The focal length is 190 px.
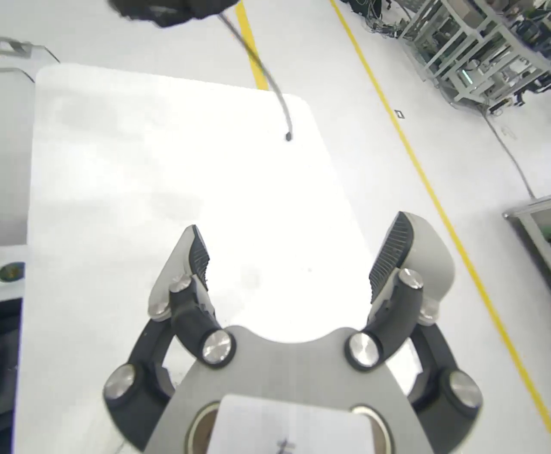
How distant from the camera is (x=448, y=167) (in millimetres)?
2211

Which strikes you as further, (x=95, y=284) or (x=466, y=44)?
(x=466, y=44)

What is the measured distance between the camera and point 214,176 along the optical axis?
1.355 ft

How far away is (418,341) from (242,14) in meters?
2.653

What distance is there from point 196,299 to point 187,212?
334 millimetres

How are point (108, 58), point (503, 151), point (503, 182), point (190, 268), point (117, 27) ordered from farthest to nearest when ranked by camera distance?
1. point (503, 151)
2. point (503, 182)
3. point (117, 27)
4. point (108, 58)
5. point (190, 268)

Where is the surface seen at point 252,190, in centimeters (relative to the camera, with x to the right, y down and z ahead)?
(-8.9, -5.0, 43.7)

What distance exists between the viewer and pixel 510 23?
2.424 meters

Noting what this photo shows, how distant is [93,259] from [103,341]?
0.118m

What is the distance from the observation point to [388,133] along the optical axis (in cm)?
202.9

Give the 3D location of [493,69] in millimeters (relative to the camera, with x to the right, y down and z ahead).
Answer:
(2768, -1974, 2621)

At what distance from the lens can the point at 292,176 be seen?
0.492m

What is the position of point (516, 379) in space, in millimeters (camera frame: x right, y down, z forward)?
(1683, 1259, 1415)

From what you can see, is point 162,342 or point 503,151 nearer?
point 162,342

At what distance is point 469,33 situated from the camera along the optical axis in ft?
8.343

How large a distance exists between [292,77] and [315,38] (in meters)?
0.836

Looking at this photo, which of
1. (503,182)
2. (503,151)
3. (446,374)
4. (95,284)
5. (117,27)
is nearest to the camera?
(446,374)

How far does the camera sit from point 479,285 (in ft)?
5.431

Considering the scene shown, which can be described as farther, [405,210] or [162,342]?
[405,210]

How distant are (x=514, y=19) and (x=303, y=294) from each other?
172.00 inches

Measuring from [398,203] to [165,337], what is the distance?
6.253ft

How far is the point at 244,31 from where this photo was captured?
1.741 meters

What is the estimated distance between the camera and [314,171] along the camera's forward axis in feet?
1.719
